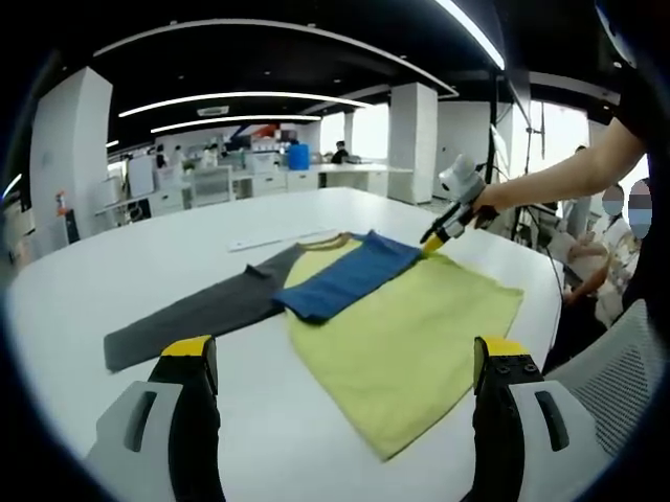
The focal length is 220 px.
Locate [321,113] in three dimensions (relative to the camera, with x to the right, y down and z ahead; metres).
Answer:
(-0.721, -4.109, 6.020)

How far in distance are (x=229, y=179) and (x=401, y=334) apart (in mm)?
2272

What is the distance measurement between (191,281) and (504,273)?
64.0 centimetres

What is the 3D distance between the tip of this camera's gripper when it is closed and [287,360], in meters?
0.14

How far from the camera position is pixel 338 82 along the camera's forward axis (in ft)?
13.42

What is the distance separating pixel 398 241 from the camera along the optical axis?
55.1 centimetres

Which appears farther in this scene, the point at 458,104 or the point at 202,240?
the point at 458,104

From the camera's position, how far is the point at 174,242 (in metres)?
0.50

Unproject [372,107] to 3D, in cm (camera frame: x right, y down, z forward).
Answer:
(73.9, -379.1, 521.4)

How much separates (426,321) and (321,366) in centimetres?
15.6

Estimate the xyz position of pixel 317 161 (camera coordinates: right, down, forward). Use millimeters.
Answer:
(-510, -1568, 3924)

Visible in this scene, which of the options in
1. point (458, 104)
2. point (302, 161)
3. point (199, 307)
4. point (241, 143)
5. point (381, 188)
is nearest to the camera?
point (199, 307)

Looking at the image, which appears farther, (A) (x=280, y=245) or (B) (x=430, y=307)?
(A) (x=280, y=245)

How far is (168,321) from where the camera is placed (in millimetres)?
237

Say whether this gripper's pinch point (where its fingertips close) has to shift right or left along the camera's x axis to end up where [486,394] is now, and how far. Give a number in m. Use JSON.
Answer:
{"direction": "right", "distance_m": 0.057}

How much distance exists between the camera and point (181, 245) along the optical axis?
48.4 cm

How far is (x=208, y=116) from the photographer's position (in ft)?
15.84

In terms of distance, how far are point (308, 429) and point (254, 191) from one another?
2400 mm

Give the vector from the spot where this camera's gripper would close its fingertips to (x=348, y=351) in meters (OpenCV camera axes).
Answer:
(0.006, 0.071, 0.110)

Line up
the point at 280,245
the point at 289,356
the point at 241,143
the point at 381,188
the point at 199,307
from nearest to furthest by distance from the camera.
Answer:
the point at 289,356 < the point at 199,307 < the point at 280,245 < the point at 381,188 < the point at 241,143

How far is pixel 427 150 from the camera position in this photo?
169.21 inches

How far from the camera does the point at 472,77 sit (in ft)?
9.48

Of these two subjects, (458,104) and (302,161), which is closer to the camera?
(302,161)

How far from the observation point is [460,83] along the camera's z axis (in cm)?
332.9

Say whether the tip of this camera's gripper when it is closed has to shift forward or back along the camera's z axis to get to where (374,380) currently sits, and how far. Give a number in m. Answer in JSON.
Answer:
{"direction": "forward", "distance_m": 0.074}

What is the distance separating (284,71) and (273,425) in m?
4.96

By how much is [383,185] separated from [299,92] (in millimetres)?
3726
